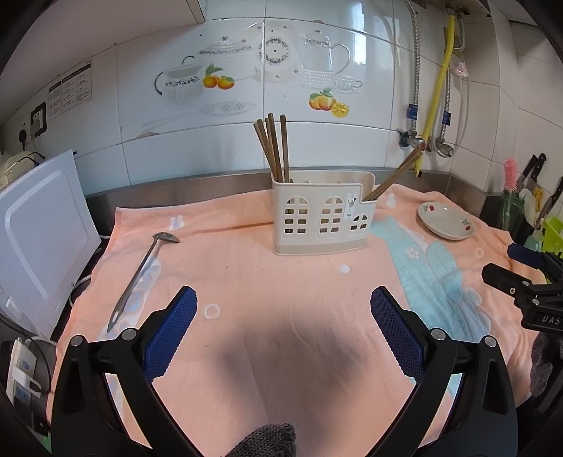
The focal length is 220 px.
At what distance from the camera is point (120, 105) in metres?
0.314

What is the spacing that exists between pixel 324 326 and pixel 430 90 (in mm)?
657

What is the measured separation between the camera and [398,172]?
30.8 centimetres

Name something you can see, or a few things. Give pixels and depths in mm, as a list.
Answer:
- ladle (138, 269): 315 mm
- utensil caddy (322, 221): 369 mm
- towel-covered tabletop (282, 316): 286 mm

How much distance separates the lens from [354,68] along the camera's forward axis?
0.381 metres

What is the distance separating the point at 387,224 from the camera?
19.88 inches

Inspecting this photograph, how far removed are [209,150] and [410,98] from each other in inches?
20.99

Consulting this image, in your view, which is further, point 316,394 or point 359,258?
point 359,258

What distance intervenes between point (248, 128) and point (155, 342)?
440 mm

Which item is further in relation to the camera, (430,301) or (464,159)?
(464,159)

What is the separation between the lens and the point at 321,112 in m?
0.432

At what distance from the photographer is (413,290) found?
1.045 feet

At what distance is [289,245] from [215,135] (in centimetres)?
27.5

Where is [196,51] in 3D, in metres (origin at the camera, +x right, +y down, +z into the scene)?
(-0.176, -0.355, 0.301)

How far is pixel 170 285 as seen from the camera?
12.27 inches

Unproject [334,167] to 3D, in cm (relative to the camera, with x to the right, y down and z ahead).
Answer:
(12.4, -14.7, 50.6)

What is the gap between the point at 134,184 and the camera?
0.418 meters

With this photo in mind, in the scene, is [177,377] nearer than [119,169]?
Yes
